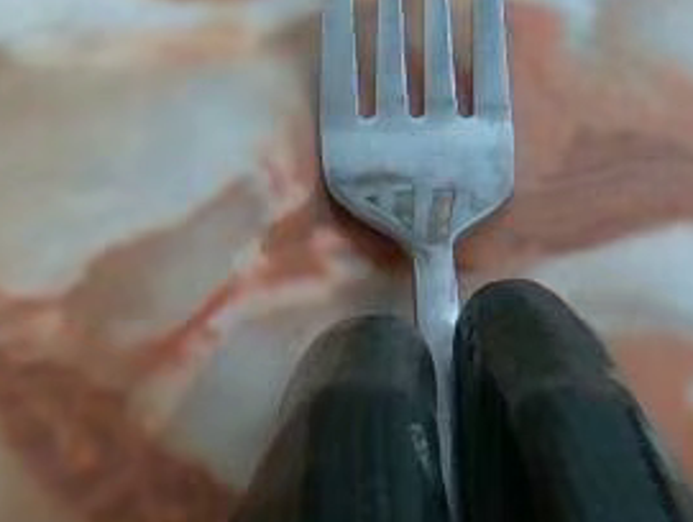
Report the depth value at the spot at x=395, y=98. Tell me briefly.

Approximately 13.5cm.

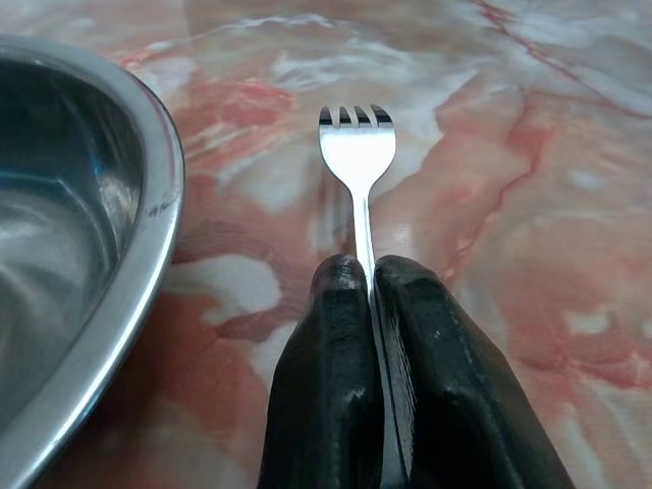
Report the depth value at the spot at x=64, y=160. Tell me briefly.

Approximately 13.5cm.

